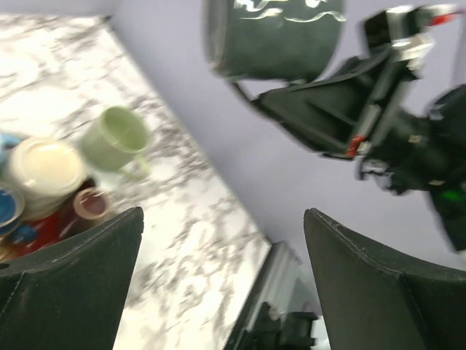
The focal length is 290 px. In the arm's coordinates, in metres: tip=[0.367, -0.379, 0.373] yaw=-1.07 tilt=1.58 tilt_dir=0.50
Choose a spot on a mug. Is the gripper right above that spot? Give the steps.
Mug: pixel (117, 149)
Spot straight below the gripper: (24, 328)
Offset right in the image ~ 0.004 m
Offset up in the image ~ 0.241 m
Image right, in the arm's axes = (cos(yaw), sin(yaw)) = (cos(-1.07), sin(-1.07)) = (0.480, -0.877)
Image up, in the arm's axes = (-sin(yaw), cos(yaw)) = (0.877, 0.480)
Move = offset right * image right + offset up * image up = 0.004 * (0.480, -0.877) + 0.241 * (0.877, 0.480) = (0.213, 0.112) m
Goal = tip + move = (0.367, -0.379) + (0.213, 0.112) = (0.580, -0.267) m
Distance to move = sqrt(0.213**2 + 0.112**2) = 0.241 m
Lined up (within 0.02 m)? 0.241 >= 0.02, so no
